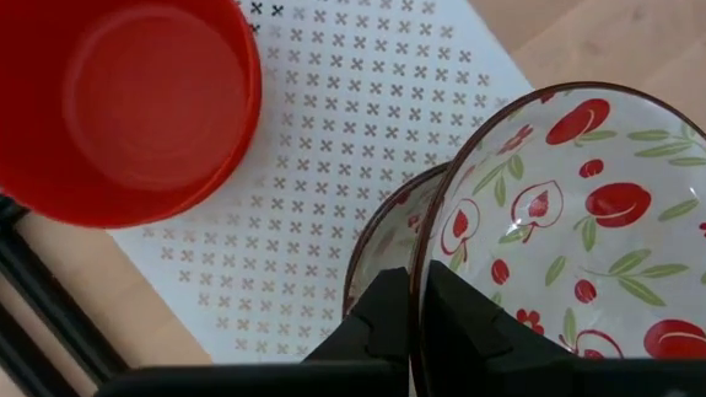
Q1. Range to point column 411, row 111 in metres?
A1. About 0.219 m.

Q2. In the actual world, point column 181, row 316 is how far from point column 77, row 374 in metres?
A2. About 0.246 m.

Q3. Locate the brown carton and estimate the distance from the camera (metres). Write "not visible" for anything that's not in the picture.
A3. not visible

